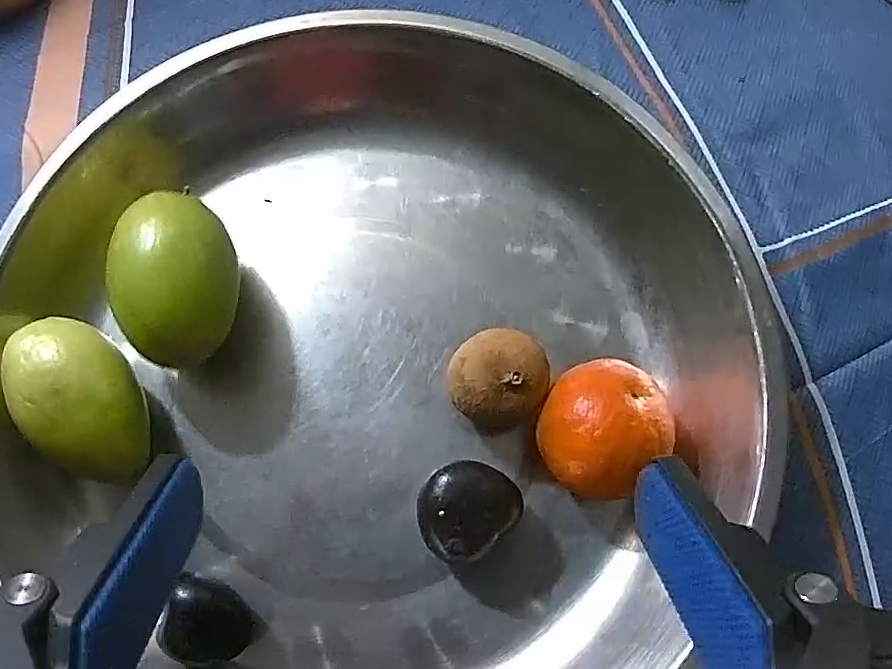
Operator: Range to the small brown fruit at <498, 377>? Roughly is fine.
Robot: 147 millimeters
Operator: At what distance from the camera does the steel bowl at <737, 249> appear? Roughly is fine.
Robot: 146 millimeters
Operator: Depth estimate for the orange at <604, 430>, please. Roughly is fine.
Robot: 135 millimeters
